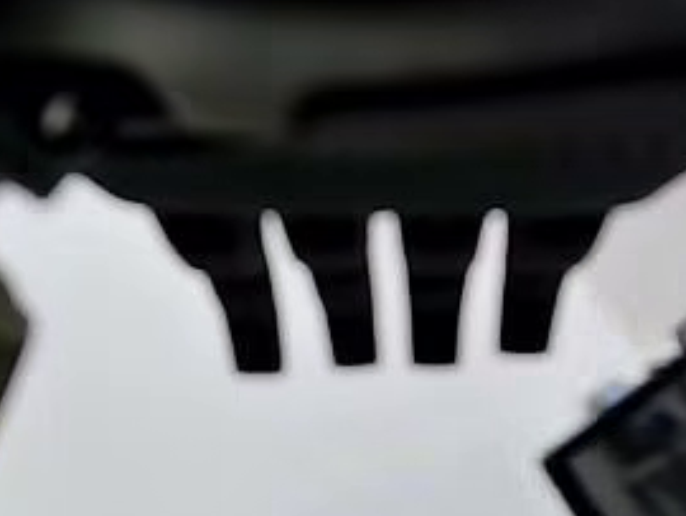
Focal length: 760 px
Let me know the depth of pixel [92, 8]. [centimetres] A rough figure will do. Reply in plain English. Pixel [92, 8] lies at roughly 6 cm from the camera.
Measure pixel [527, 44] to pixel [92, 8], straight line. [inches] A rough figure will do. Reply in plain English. In the real scene, pixel [527, 44] and pixel [92, 8] are separated by 1 in, point to point.
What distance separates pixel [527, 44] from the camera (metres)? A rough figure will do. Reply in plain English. The range from the camera to pixel [527, 44] is 0.05 m.
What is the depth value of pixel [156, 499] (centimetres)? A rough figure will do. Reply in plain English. Looking through the camera, pixel [156, 499] is about 96 cm away.
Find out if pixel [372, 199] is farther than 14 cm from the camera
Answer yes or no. No.
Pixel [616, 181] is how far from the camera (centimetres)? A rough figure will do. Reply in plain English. Looking through the camera, pixel [616, 181] is about 7 cm away.
